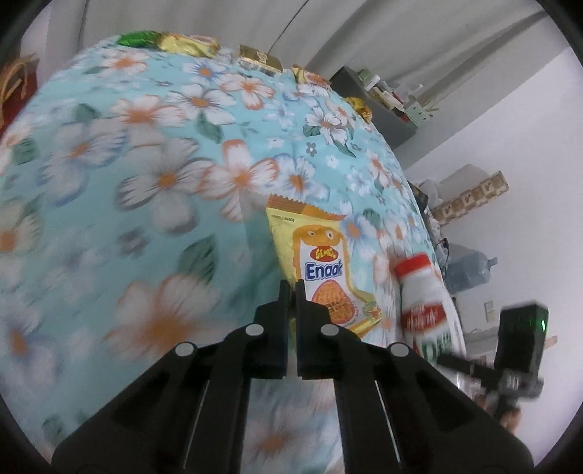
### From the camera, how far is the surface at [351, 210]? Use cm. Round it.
22 cm

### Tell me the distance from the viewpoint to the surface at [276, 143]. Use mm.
205 mm

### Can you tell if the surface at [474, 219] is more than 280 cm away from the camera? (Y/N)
N

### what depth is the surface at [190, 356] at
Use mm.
60 mm

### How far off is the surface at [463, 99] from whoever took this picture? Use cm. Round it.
95 cm

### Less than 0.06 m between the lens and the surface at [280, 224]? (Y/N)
N

